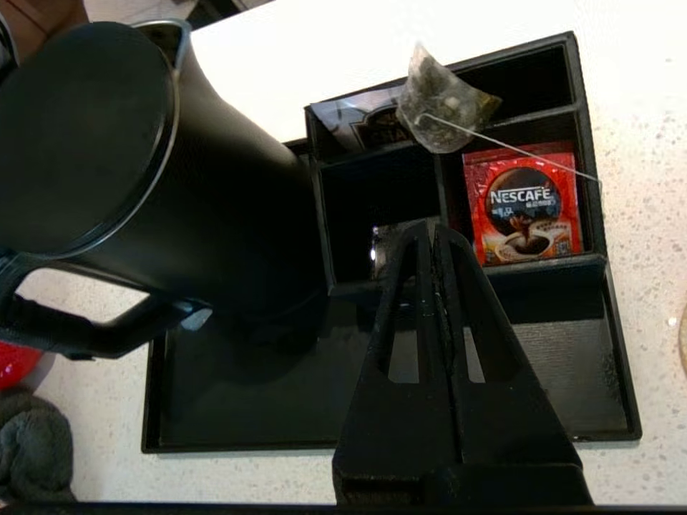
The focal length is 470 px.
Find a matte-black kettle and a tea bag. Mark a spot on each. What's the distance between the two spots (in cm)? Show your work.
Matte-black kettle: pixel (141, 192), depth: about 21.2 cm
Tea bag: pixel (439, 99), depth: about 25.0 cm
Offset in the image plane: about 15.1 cm
Depth offset = 25.0 - 21.2 = 3.8 cm
Distance = sqrt(offset in the image plane^2 + depth offset^2) = sqrt(15.1^2 + 3.8^2) = 15.6 cm
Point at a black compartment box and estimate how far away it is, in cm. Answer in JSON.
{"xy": [392, 184], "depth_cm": 31.5}
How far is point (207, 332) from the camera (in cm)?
40.2
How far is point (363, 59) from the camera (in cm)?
40.8
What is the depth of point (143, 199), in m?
0.214
